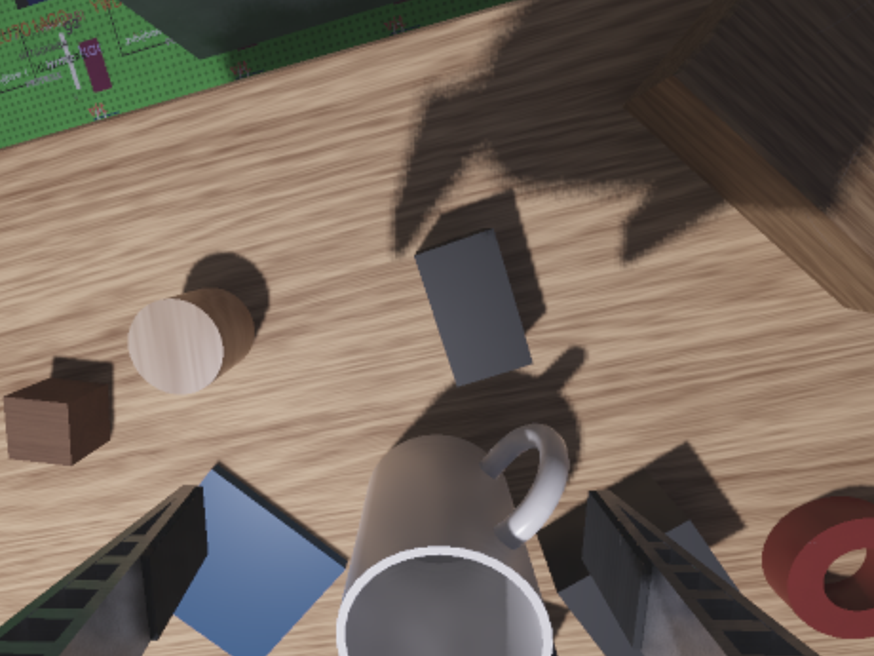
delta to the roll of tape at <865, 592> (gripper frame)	right: 221 mm, down: 101 mm and forward: 113 mm
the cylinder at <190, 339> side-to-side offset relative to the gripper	left: 83 mm
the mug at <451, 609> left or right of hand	right
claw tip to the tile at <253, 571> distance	189 mm
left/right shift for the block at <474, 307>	right: 31 mm
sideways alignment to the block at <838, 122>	right: 142 mm
